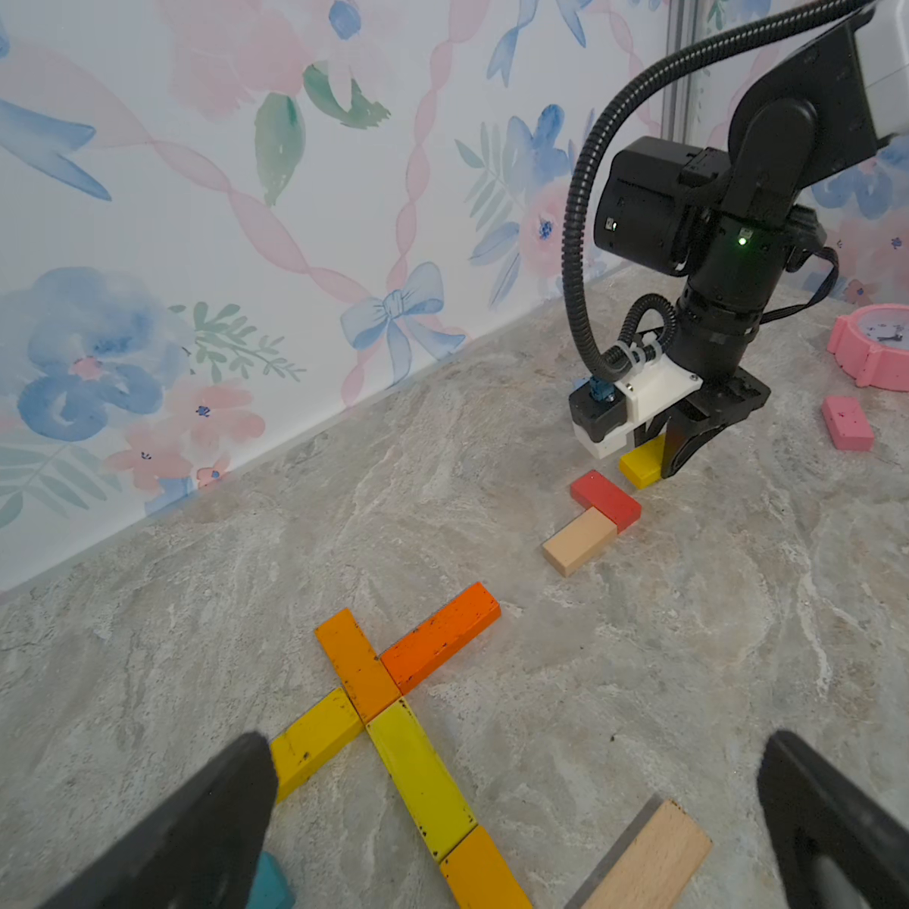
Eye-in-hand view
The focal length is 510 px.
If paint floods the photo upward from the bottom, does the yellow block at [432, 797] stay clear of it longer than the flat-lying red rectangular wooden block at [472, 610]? no
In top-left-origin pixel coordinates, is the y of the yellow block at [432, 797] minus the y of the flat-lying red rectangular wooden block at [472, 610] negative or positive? positive
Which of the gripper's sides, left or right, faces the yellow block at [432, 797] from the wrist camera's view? left
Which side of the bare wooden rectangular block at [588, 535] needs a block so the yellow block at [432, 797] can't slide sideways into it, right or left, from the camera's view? left
